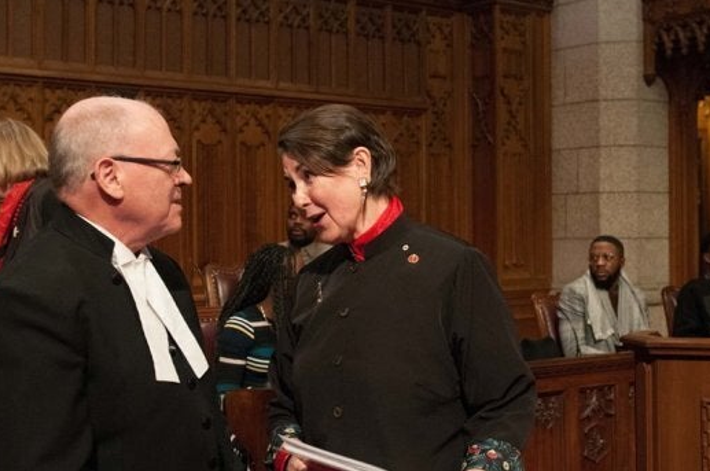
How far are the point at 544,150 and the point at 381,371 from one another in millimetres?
6583

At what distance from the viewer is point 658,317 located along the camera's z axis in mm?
7964

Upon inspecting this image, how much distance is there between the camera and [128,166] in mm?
1794

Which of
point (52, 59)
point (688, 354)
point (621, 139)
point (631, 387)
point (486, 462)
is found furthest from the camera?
point (621, 139)

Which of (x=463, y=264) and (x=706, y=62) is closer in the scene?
(x=463, y=264)

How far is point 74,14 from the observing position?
6.73m

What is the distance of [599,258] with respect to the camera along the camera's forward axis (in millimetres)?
6345

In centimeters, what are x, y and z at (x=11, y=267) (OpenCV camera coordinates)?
(-55, 5, 170)

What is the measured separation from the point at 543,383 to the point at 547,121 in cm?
448

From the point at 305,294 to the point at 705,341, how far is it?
6.27 ft

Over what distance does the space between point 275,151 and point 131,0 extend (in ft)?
4.71

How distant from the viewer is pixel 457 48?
841 centimetres

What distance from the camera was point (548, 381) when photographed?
166 inches

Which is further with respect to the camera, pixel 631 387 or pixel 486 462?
pixel 631 387

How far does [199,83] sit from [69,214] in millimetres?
5478

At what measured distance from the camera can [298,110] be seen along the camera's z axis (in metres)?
7.67

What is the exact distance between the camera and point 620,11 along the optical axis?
26.1 ft

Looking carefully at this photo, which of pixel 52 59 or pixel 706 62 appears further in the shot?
pixel 706 62

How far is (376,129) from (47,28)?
5014 mm

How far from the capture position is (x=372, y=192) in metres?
2.14

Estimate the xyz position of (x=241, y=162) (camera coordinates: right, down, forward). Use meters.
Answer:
(-0.80, -0.51, 7.38)

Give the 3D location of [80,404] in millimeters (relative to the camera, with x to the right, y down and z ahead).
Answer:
(-426, 262, 1637)

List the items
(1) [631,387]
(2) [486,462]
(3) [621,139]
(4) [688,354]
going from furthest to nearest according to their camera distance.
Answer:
(3) [621,139] > (1) [631,387] > (4) [688,354] > (2) [486,462]
